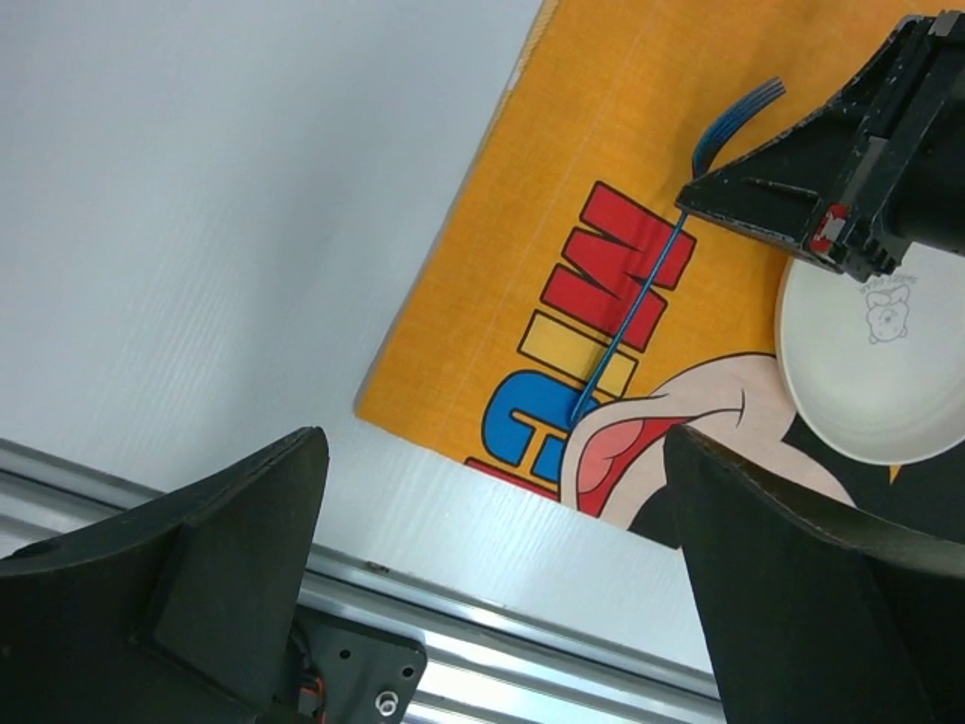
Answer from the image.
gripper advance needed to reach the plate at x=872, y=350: 0.177m
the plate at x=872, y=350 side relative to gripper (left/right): right
